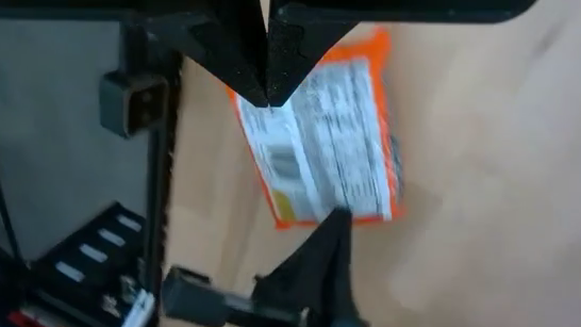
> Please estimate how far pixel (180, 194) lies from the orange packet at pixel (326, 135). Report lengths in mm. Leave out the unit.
203
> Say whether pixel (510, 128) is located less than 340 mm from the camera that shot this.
Yes.
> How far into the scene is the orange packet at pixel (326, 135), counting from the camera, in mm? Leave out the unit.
245
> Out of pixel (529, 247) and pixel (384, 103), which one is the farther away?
pixel (529, 247)
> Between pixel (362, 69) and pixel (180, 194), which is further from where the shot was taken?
pixel (180, 194)
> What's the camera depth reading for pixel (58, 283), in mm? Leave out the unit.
581
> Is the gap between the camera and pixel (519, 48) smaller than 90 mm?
No.
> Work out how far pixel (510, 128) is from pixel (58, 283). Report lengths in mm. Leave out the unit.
675
